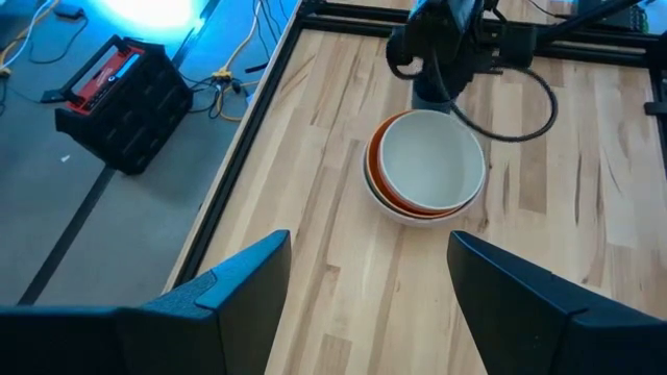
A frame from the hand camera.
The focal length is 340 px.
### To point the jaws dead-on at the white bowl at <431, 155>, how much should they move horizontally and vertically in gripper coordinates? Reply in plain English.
Go 13.2 centimetres to the right and 6.8 centimetres down.

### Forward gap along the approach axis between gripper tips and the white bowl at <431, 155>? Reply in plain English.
Something like 40.0 centimetres.

